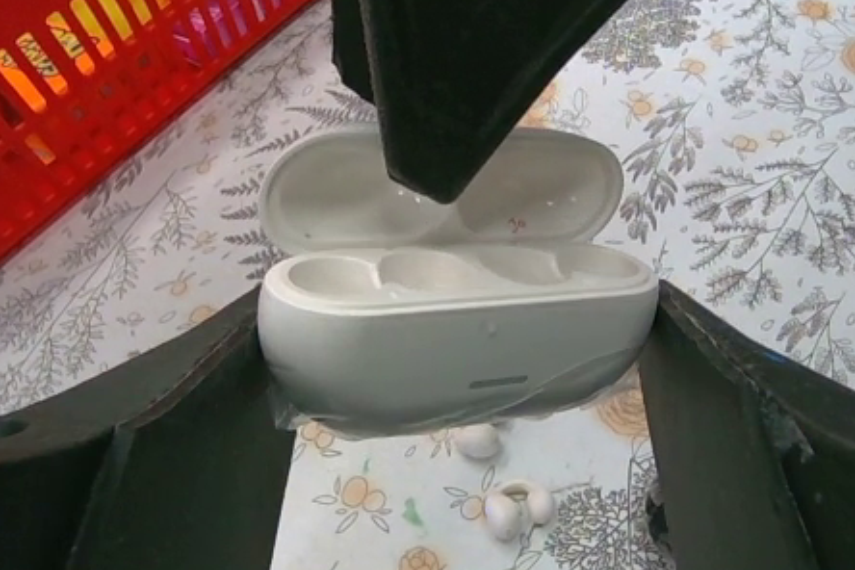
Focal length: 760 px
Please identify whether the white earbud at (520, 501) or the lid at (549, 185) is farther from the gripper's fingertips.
the white earbud
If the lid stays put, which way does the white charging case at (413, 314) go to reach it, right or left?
right
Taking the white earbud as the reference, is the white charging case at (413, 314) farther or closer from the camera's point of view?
closer
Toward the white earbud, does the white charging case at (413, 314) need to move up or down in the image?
down
